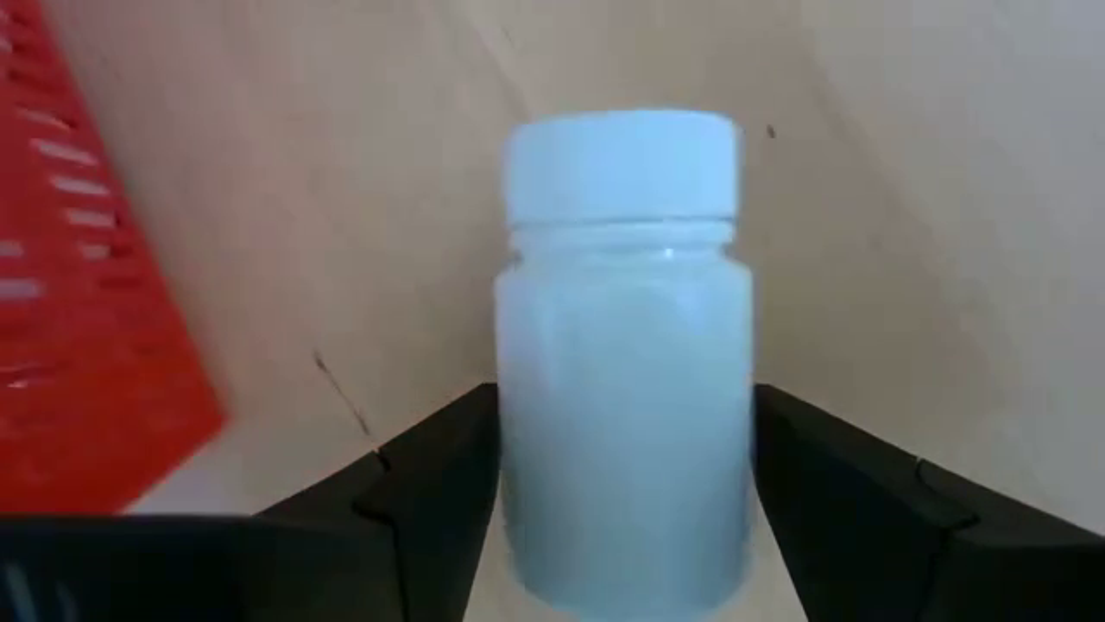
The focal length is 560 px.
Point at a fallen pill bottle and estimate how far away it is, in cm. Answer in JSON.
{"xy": [625, 346], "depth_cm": 7.9}
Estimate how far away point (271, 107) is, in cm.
12.6
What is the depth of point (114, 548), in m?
0.036
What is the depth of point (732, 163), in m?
0.087
